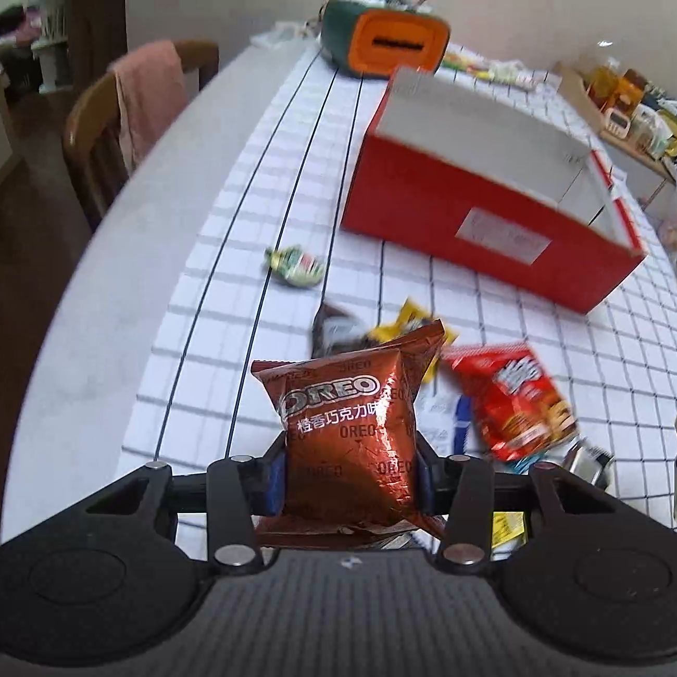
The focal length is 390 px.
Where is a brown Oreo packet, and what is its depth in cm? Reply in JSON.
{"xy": [348, 426], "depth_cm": 12.1}
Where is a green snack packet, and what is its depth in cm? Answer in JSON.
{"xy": [297, 265], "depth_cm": 30.7}
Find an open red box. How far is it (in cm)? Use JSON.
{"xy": [479, 208], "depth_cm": 29.4}
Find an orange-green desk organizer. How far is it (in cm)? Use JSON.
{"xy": [385, 34], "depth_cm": 48.3}
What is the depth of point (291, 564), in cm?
5.8
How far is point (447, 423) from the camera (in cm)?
25.9
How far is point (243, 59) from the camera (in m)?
0.549
